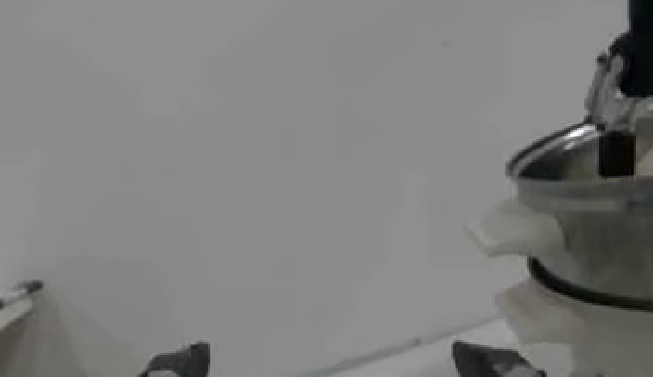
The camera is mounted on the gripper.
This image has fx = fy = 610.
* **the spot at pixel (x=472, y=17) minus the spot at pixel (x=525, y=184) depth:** 12.1 in
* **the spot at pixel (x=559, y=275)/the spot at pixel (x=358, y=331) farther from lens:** the spot at pixel (x=358, y=331)
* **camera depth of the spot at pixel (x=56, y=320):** 28.1 in
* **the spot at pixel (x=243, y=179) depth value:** 27.6 in
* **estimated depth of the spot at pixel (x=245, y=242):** 28.0 in
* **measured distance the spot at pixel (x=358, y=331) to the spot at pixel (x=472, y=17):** 15.0 in
